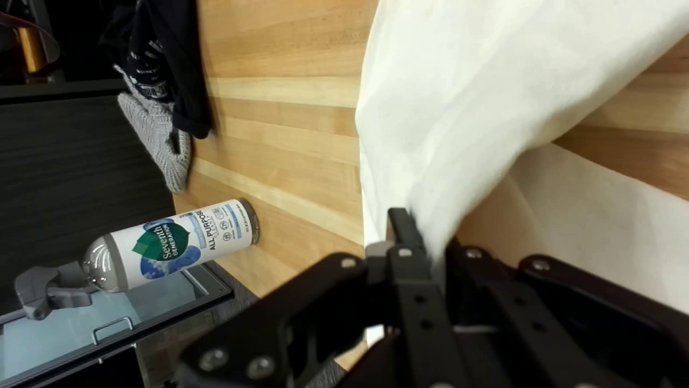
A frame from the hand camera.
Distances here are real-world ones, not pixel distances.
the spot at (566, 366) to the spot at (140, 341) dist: 363.4 cm
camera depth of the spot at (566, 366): 7.3 cm
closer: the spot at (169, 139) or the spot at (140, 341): The spot at (169, 139)
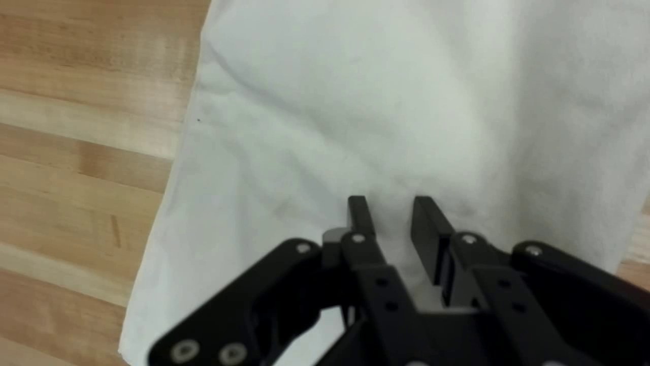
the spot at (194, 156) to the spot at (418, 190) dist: 13.8 cm
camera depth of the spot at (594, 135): 16.7 cm
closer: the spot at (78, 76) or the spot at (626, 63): The spot at (626, 63)
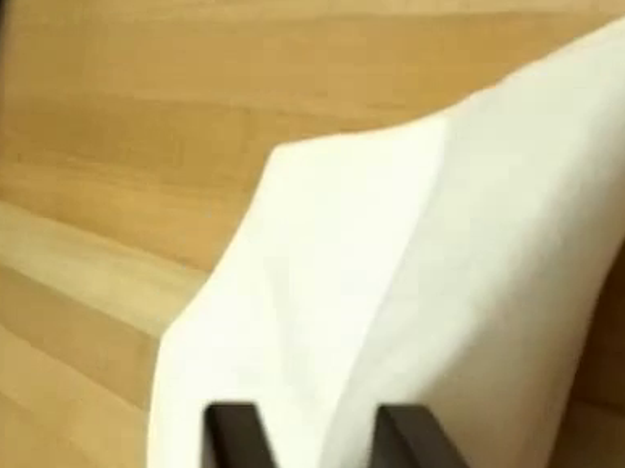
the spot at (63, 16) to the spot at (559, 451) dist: 30.1 cm
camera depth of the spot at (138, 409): 39.7 cm
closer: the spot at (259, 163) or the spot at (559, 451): The spot at (559, 451)
